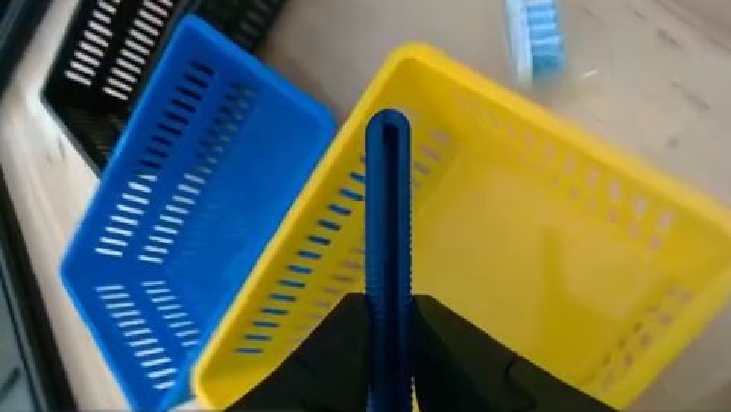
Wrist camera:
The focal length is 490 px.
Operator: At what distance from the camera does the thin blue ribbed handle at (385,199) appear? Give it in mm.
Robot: about 106 mm
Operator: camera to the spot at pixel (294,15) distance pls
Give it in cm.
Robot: about 27.1 cm
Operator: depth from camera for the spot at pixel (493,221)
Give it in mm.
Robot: about 191 mm
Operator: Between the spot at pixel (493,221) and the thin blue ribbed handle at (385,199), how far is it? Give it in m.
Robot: about 0.097 m
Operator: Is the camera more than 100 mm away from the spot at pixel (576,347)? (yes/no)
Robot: yes
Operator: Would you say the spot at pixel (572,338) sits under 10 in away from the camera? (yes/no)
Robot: yes
